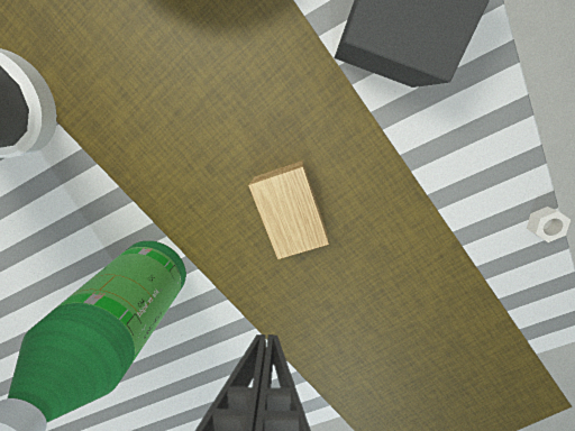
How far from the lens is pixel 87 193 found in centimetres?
31.2

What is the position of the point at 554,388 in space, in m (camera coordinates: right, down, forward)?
(0.297, 0.193, 0.359)

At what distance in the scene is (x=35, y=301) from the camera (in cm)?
35.7

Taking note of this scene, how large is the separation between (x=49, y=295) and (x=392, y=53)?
1.334 feet

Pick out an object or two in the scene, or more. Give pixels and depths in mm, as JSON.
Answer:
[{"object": "box", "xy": [410, 38], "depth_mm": 188}, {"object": "bottle", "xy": [91, 337], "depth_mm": 206}, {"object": "nut", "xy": [553, 229], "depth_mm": 293}, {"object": "block", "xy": [289, 210], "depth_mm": 272}]

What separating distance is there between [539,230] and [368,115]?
18.4 cm

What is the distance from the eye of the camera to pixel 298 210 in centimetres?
27.1

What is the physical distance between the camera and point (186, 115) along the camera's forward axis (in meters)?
0.281

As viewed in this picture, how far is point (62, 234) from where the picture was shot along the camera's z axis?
1.075 feet

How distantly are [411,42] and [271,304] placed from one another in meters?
0.265

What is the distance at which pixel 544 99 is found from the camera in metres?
0.814

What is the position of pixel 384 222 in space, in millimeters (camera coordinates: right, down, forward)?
(92, 7, 305)

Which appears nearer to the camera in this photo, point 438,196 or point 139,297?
point 139,297

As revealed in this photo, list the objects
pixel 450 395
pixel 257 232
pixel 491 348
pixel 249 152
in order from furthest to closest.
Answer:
pixel 450 395, pixel 491 348, pixel 257 232, pixel 249 152

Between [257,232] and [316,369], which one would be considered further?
[316,369]

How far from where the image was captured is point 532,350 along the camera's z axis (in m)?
0.343

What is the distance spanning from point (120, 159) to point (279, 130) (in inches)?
5.89

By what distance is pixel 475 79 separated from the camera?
26.1 cm
